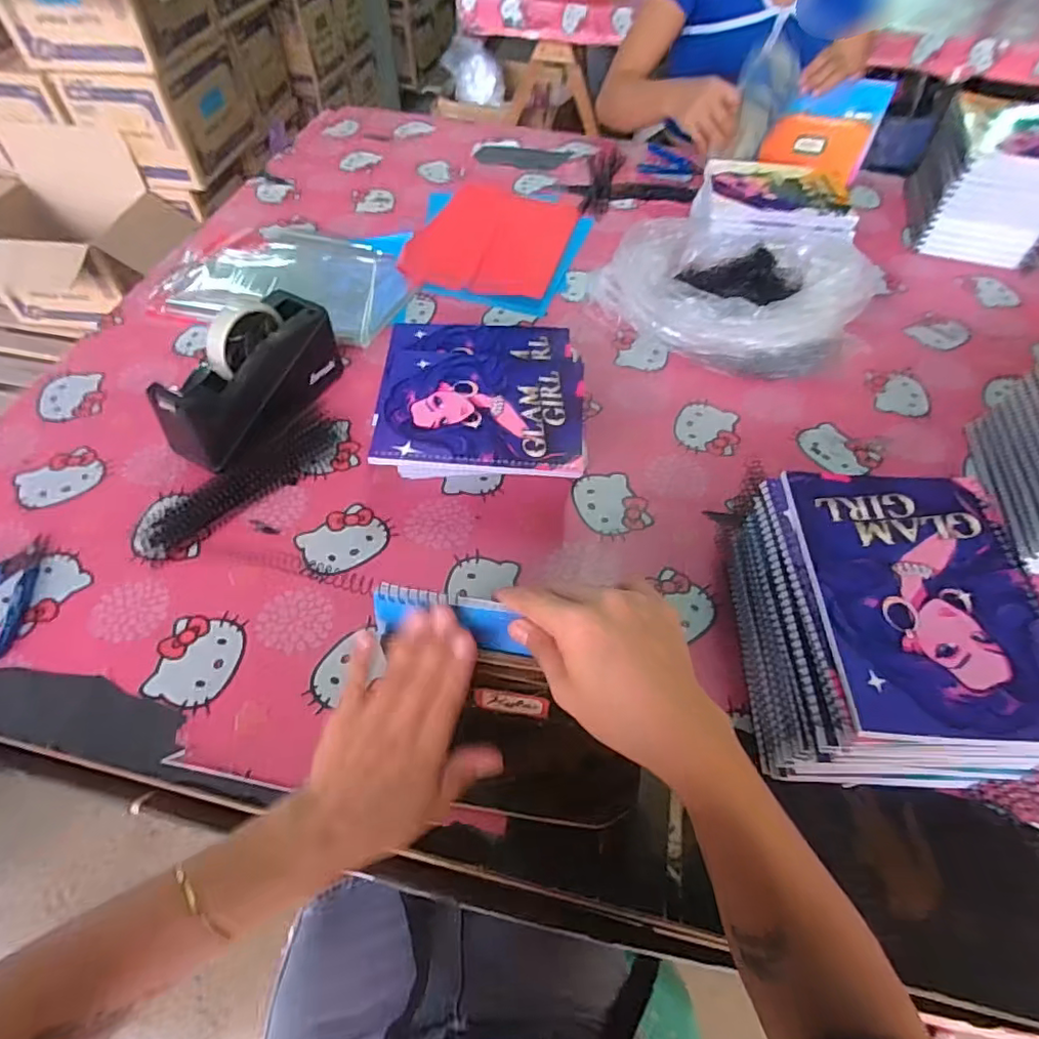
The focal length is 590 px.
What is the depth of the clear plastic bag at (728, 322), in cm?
76.3
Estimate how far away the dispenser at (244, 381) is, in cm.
62.5
